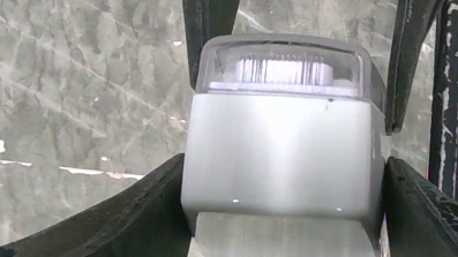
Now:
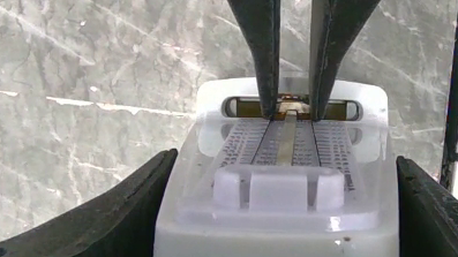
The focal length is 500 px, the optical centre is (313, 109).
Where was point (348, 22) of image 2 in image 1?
moved
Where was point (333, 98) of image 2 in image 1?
hidden
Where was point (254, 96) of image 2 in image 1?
hidden
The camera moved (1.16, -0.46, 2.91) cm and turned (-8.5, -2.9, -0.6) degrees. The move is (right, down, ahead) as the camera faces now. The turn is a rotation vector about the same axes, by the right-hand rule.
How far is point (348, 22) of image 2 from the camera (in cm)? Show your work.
In image 1: it moved, so can't triangulate
Estimated depth ≈ 15.0 cm
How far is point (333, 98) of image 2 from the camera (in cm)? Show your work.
In image 1: hidden, so can't triangulate
Estimated depth ≈ 20.9 cm
